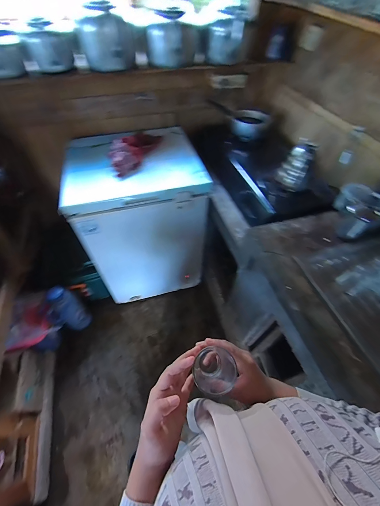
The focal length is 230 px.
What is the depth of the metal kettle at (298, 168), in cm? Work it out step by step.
Edges: (302, 139), (289, 191)
True span ≈ 20.5 cm
Span in the image = √((302 − 289)² + (191 − 139)²) = 54 px
Depth = focal length × true span / span in the image = 230 × 20.5 / 54 = 87.3 cm
